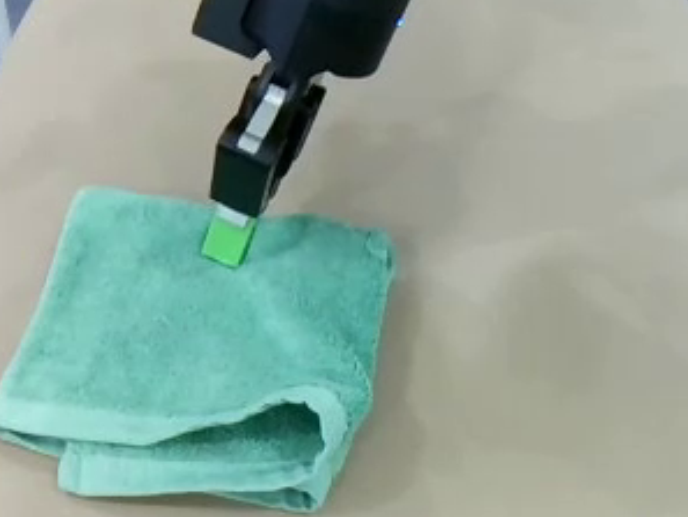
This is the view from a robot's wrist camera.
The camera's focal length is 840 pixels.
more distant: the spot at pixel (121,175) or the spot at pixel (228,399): spot at pixel (121,175)
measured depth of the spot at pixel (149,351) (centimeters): 44.1
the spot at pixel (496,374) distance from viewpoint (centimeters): 44.5
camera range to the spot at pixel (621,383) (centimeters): 44.5
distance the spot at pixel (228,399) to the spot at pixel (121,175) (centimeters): 19.1
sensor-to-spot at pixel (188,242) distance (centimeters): 49.3
